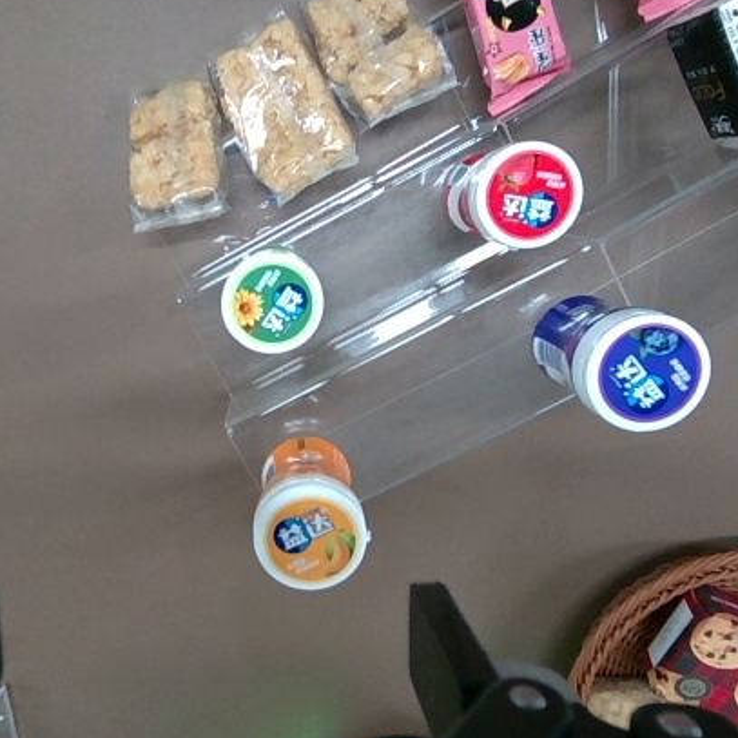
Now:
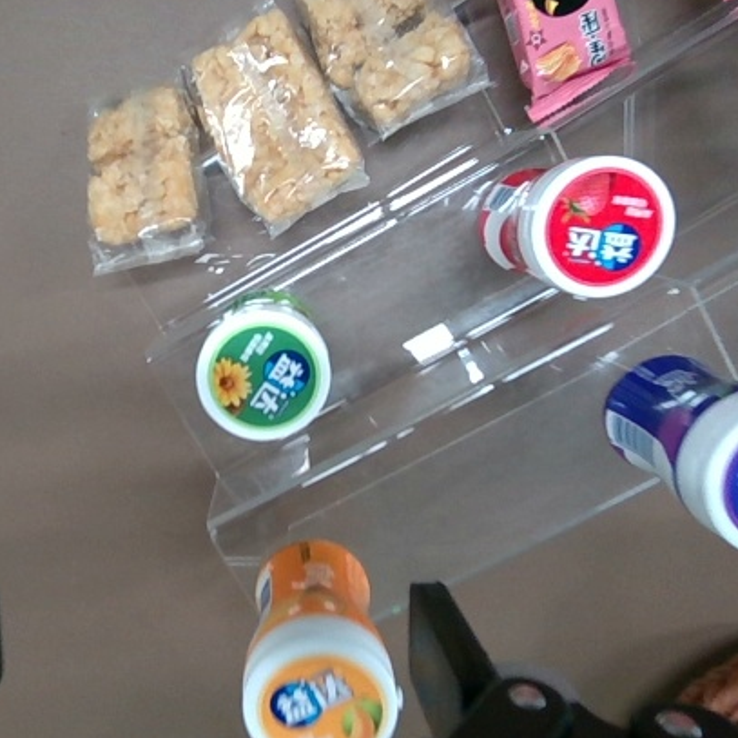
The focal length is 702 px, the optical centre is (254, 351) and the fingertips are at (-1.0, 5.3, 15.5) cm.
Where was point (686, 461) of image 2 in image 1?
[577, 362]
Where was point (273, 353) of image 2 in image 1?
[280, 286]
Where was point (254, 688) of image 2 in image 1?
[261, 523]
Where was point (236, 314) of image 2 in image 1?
[253, 255]
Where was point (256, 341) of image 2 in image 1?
[268, 276]
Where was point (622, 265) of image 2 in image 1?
[544, 224]
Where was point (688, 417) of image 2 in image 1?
[581, 333]
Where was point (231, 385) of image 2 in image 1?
[247, 309]
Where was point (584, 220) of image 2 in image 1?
[515, 189]
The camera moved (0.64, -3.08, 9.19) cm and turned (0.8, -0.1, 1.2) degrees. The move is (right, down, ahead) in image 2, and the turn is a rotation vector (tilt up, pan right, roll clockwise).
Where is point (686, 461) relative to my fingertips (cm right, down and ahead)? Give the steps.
Same point in image 1: (577, 362)
Lens distortion: small
Without the rotation = (577, 362) rotated by (-0.8, 0.1, -1.2) degrees = (579, 365)
Shift in x = 579 − 686 = -107 px
Pixels from centre = 579 − 254 = 325 px
Depth = (focal length × move right − pixels from centre × move ahead) / shift = (702 × 0.64 − 325 × 9.19) / (-107) = (449.28 − 2986.75) / (-107) = -2537.47 / (-107) = 23.7 cm
Right of the camera ≈ 14.8 cm
Down from the camera ≈ 3.8 cm
Offset = (right, down, depth) − fingertips = (14.8, 3.8, 23.7) − (-1.0, 5.3, 15.5) = (15.8, -1.5, 8.2) cm
Between the fingers? no
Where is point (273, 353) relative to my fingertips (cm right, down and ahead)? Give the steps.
Same point in image 1: (280, 286)
Lens distortion: small
Without the rotation = (280, 286) rotated by (-0.8, 0.1, -1.2) degrees = (280, 295)
Shift in y = 295 − 353 = -58 px
Pixels from centre = 295 − 351 = -56 px
Depth = (focal length × move down − pixels from centre × move ahead) / shift = (702 × (-3.08) − (-56) × 9.19) / (-58) = (-2162.16 − (-514.64)) / (-58) = -1647.52 / (-58) = 28.4 cm
Right of the camera = (x − centre x) × depth / focal length = (273 − 254) × 28.4 / 702 = 0.8 cm
Down from the camera = (y − centre y) × depth / focal length = (353 − 351) × 28.4 / 702 = 0.1 cm
Offset = (right, down, depth) − fingertips = (0.8, 0.1, 28.4) − (-1.0, 5.3, 15.5) = (1.8, -5.2, 12.9) cm
Between the fingers? no
